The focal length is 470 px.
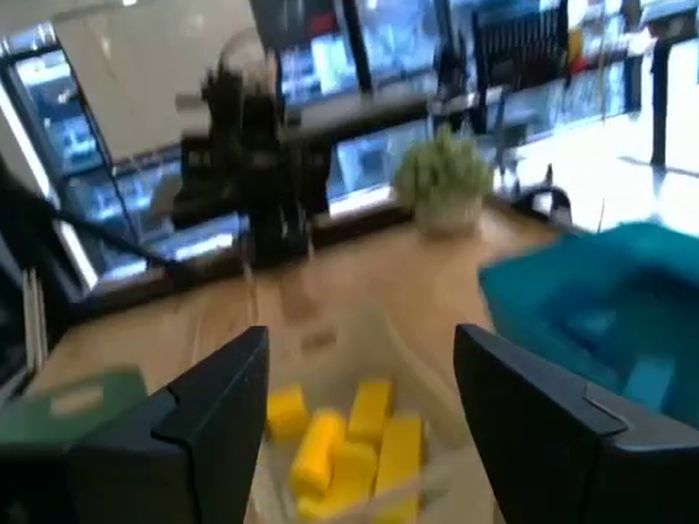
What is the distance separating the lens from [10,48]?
9.738ft

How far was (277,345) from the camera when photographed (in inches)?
21.62

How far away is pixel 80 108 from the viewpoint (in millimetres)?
3118

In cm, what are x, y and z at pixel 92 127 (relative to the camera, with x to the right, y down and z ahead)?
(-179.1, -93.8, 316.3)

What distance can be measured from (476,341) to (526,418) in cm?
2.1

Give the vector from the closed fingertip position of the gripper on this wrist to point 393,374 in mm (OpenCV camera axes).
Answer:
(35, 82, 315)

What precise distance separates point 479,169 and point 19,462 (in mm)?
684

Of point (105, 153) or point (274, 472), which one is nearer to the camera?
point (274, 472)

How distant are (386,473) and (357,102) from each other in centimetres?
119.4

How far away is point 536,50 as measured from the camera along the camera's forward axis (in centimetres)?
260.6

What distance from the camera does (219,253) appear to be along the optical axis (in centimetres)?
79.8

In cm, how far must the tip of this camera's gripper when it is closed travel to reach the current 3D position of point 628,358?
38.1

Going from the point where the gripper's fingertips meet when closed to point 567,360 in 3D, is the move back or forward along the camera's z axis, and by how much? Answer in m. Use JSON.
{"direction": "forward", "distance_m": 0.239}

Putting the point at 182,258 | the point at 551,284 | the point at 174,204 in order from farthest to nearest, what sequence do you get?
the point at 174,204
the point at 182,258
the point at 551,284

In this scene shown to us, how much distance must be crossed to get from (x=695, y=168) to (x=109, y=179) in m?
3.922

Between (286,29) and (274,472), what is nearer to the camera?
(274,472)

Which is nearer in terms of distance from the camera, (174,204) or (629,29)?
(174,204)

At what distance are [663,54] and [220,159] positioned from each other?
3701mm

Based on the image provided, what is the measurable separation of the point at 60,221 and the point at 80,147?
3018 millimetres

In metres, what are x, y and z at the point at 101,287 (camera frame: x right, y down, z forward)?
(-0.427, 0.044, 0.783)

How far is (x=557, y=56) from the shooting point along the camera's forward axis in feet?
8.650

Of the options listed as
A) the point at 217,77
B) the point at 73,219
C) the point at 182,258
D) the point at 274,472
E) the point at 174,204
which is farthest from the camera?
the point at 174,204

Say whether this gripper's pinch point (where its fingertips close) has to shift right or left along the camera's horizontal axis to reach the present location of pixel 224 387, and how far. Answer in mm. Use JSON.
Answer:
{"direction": "left", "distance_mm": 23}

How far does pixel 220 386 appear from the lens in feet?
0.243

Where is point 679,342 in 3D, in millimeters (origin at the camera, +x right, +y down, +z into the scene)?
(277, 68, 412)

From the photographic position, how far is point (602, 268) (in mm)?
503

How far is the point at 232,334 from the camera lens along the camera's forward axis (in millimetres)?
599
